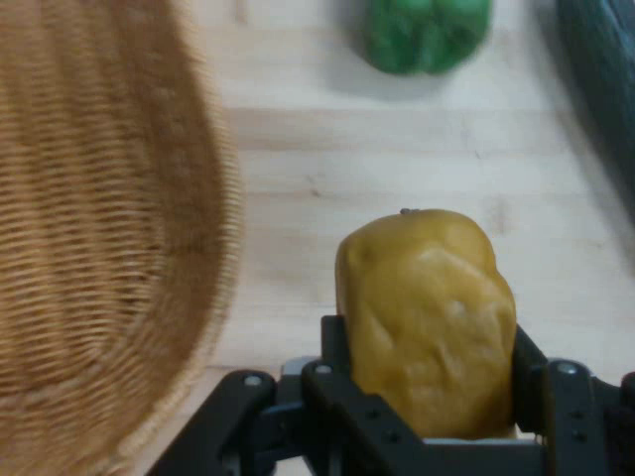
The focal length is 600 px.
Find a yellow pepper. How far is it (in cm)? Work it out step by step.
Pixel: (427, 318)
Opposite edges: (345, 324), (516, 324)
Apparent size = 516 - 345 = 171 px
Actual size ≈ 4.3 cm
Depth = focal length * actual size / apparent size = 600 * 4.3 / 171 = 15.1 cm
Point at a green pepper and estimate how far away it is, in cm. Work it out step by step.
Pixel: (425, 34)
Opposite edges: (363, 37), (485, 37)
Apparent size = 485 - 363 = 122 px
Actual size ≈ 6.8 cm
Depth = focal length * actual size / apparent size = 600 * 6.8 / 122 = 33.4 cm
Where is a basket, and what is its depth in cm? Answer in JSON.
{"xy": [99, 228], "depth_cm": 31.7}
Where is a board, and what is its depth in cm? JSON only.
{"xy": [347, 160], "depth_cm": 34.0}
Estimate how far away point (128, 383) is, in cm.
28.9
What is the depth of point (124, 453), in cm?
24.3
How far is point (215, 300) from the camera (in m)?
0.257
